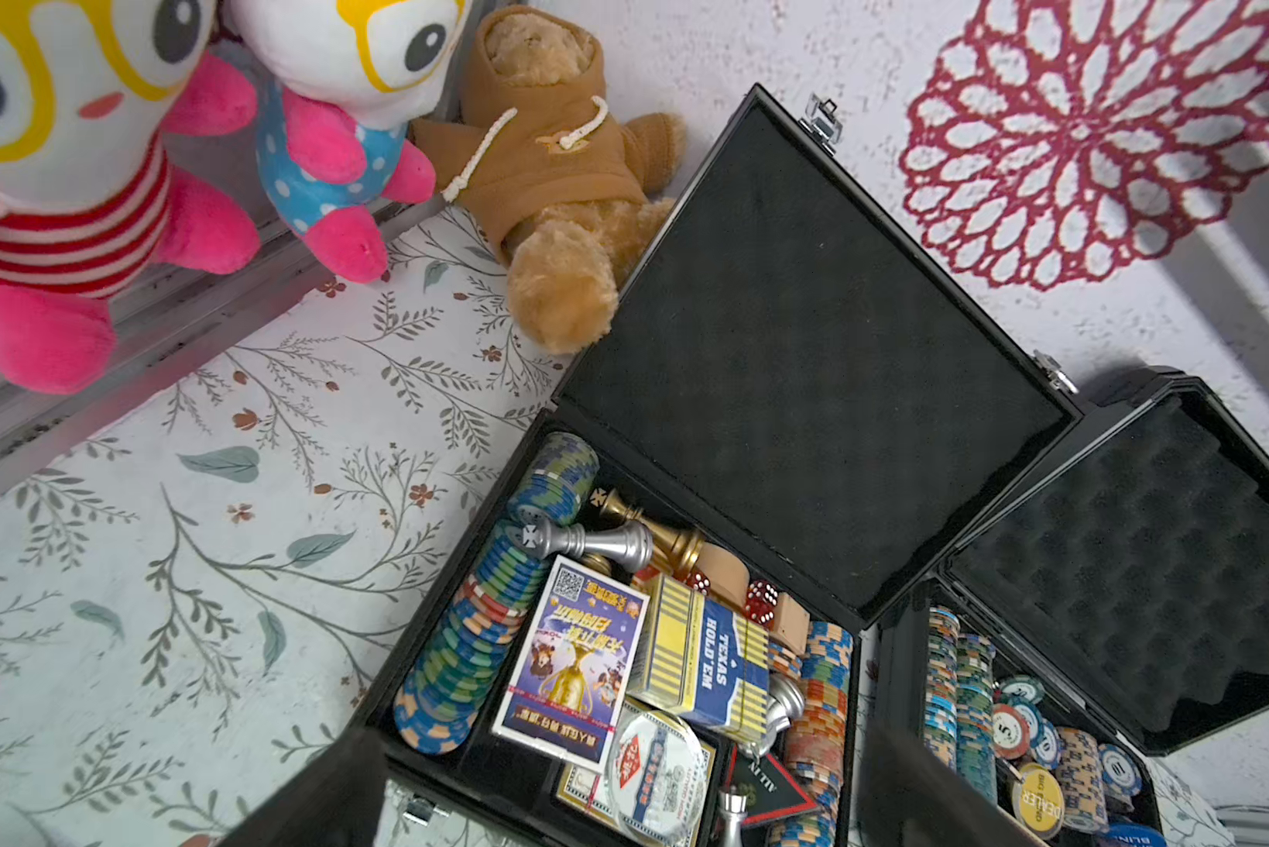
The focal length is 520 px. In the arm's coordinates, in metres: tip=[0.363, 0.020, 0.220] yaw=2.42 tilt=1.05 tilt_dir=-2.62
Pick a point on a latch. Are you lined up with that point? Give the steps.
Latch: at (825, 114)
Spot straight below the gripper: (442, 759)
Gap right in the picture ≈ 0.166 m
Gap up in the picture ≈ 0.370 m
Picture right, in the arm's axes = (cos(yaw), sin(yaw)) = (cos(2.42), sin(2.42)) = (-0.751, 0.661)
Picture up, in the arm's axes = (-sin(yaw), cos(yaw)) = (-0.661, -0.751)
Move = gap right · picture right + gap up · picture up = 0.166 · (-0.751, 0.661) + 0.370 · (-0.661, -0.751) = (-0.369, -0.168) m
Target = tip + move = (0.363, 0.020) + (-0.369, -0.168) = (-0.006, -0.148) m
Distance to move = √((-0.369)² + (-0.168)²) = 0.405 m
Lined up (within 0.02 m)? 0.405 ≥ 0.02, so no
